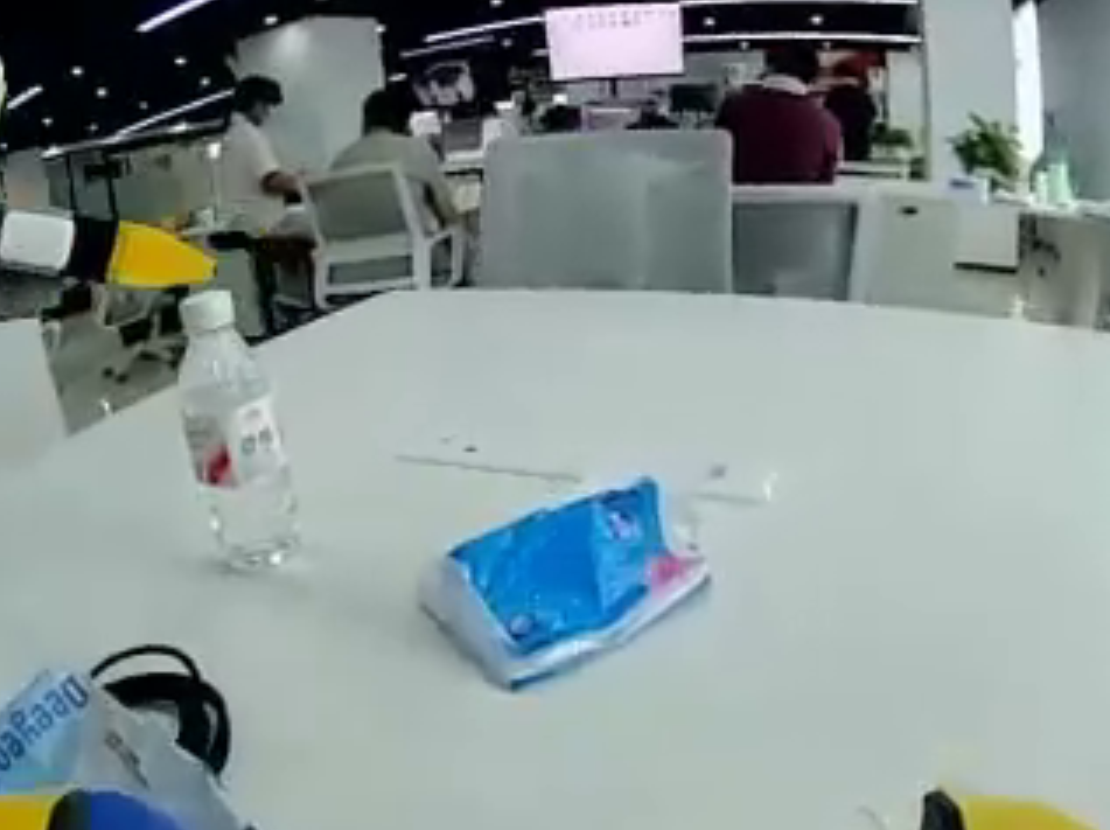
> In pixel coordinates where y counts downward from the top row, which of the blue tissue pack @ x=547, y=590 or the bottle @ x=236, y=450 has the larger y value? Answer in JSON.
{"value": "the blue tissue pack"}
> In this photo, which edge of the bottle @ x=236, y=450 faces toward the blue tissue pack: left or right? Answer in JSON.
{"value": "right"}
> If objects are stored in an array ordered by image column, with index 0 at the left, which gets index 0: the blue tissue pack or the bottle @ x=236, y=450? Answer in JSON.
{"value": "the bottle"}
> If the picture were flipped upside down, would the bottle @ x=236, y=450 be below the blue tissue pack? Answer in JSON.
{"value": "yes"}
